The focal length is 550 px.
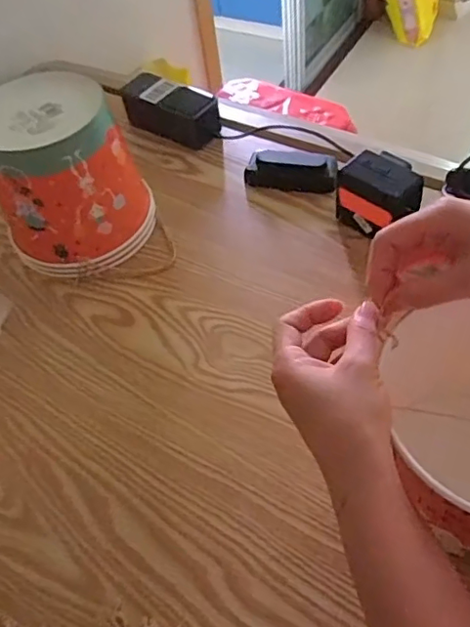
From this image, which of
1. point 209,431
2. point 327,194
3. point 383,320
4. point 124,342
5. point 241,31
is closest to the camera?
point 383,320

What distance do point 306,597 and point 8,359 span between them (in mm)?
344

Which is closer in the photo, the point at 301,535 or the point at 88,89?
the point at 301,535

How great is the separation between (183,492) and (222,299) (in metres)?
0.199

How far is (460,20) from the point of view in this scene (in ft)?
8.059

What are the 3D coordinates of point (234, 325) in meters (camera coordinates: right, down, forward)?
(-0.001, 0.012, 0.538)

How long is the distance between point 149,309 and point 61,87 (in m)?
0.236

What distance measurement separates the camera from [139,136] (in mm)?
732

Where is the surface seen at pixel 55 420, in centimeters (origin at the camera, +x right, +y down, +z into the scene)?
(-15.8, 9.4, 49.1)

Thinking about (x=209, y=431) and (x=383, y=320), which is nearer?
(x=383, y=320)

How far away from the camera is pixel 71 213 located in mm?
545

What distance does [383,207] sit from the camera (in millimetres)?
537

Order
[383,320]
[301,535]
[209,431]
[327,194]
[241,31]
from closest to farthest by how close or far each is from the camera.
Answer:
[383,320], [301,535], [209,431], [327,194], [241,31]

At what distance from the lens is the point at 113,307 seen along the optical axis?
0.564m

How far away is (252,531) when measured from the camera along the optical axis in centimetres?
41.8

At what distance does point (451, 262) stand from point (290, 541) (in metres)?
0.235

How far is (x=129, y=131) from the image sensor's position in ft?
2.418

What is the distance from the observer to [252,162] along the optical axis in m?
0.646

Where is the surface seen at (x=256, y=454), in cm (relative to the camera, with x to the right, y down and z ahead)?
(1.8, 11.7, 45.6)

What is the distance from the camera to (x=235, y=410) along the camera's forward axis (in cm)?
48.3

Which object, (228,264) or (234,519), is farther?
(228,264)

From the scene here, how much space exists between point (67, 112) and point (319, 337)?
1.123ft

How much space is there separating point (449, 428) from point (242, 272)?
25.3 cm
